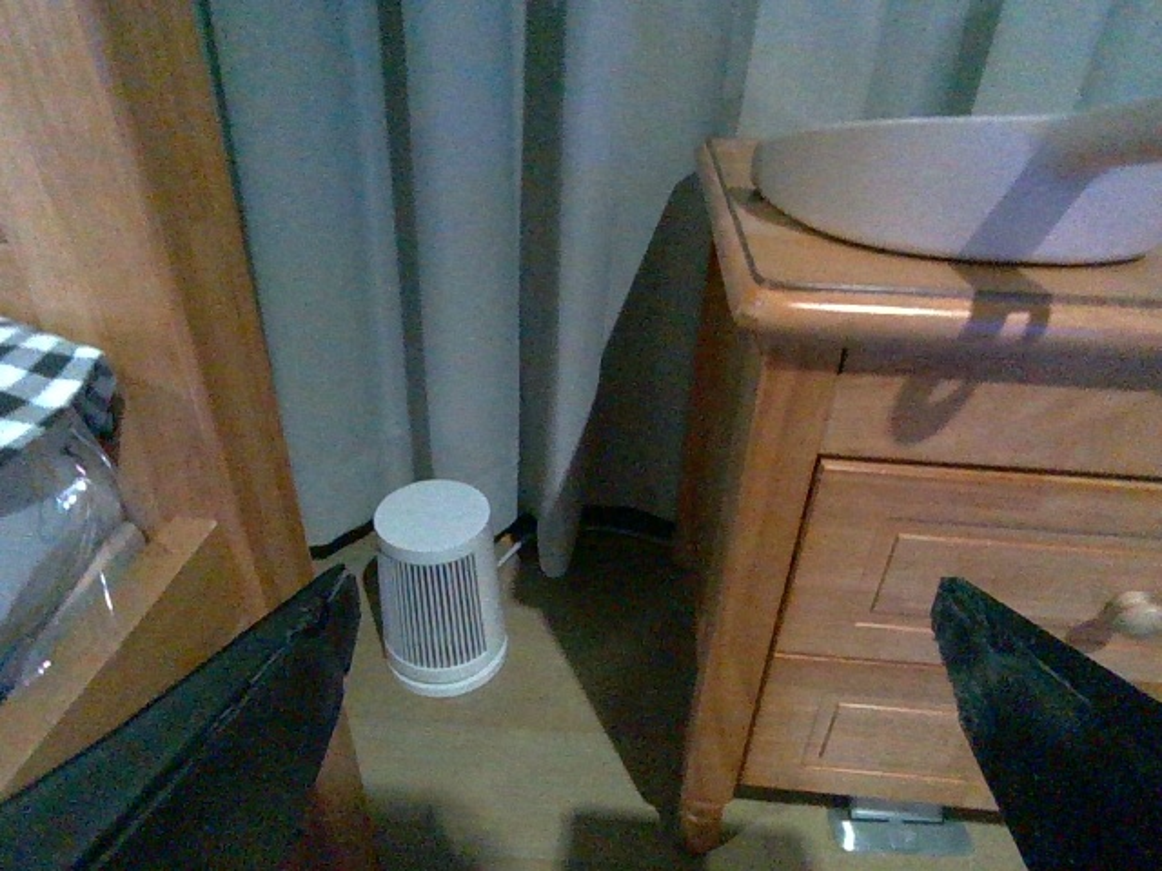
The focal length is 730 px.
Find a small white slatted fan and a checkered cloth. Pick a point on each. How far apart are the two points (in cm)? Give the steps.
Small white slatted fan: at (440, 585), depth ≈ 69.8 cm
Checkered cloth: at (46, 372), depth ≈ 27.3 cm
Difference in the image plane ≈ 17.6 cm
Depth difference = 69.8 - 27.3 = 42.5 cm
Total distance = sqrt(difference in the image plane^2 + depth difference^2) = sqrt(17.6^2 + 42.5^2) = 46.0 cm
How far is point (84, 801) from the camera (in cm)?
6.3
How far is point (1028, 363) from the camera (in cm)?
33.7
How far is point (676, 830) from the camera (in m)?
0.65
